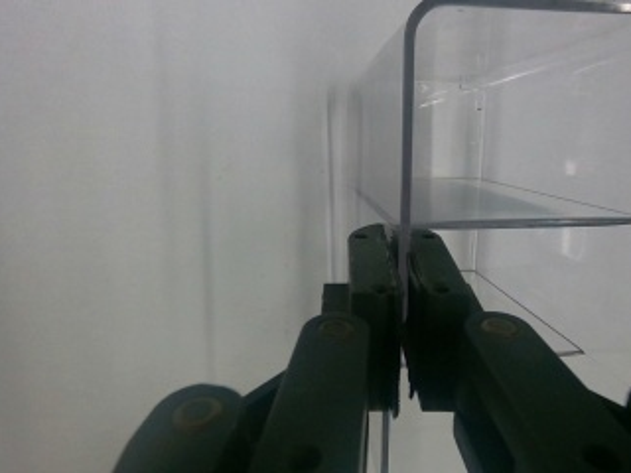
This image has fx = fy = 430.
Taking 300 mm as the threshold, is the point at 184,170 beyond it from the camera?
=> No.
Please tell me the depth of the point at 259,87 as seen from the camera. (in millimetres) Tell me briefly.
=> 173 mm.
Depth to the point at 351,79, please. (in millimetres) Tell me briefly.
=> About 184 mm.
